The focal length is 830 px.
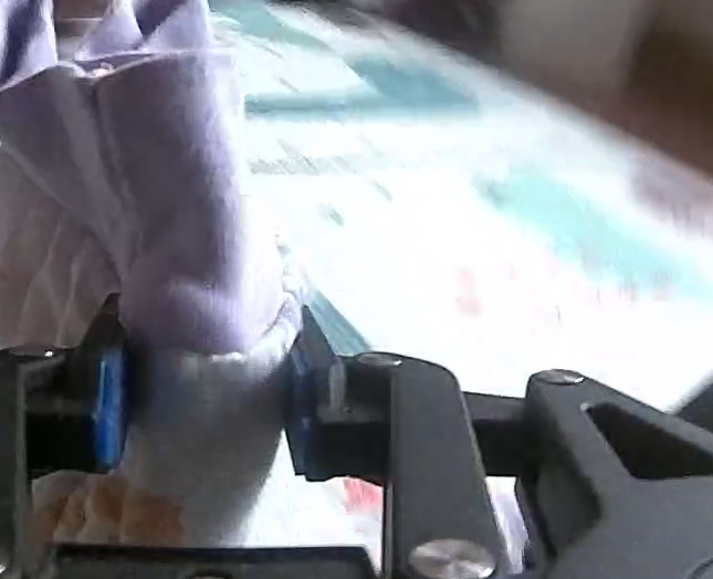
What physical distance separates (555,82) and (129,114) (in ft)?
4.423

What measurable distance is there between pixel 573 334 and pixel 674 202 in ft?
1.316

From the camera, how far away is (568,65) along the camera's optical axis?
4.930 ft

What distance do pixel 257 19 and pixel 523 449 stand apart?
1.296 m

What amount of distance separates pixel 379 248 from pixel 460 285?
74mm

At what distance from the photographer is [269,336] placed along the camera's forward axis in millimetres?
129

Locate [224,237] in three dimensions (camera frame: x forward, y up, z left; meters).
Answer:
(0.125, 0.008, 0.020)

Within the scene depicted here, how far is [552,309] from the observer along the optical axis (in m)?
0.628

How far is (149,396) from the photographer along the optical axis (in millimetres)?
122

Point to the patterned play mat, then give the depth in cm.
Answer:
(427, 168), 85.1 cm

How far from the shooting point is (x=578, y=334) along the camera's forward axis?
605 mm

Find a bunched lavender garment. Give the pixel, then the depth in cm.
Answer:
(145, 168), 12.2 cm

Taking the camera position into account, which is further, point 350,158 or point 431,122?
point 431,122

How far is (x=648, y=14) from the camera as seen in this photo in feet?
5.611

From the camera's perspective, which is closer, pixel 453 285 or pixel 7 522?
pixel 7 522

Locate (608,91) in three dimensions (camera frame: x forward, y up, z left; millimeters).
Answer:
(1414, 337, -463)

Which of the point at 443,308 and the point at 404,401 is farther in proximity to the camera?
the point at 443,308

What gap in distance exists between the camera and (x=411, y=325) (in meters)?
0.567

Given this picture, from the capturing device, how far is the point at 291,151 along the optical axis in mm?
800
